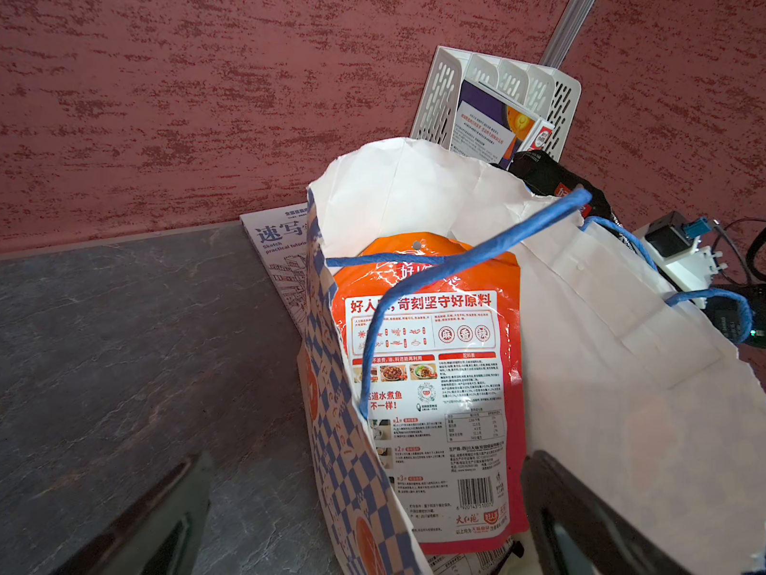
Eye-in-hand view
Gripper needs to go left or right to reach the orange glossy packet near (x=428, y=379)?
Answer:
Right
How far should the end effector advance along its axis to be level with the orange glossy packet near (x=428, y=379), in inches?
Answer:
6.9 in
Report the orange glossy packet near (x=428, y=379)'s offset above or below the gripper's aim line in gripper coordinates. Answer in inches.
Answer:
4.9 in down
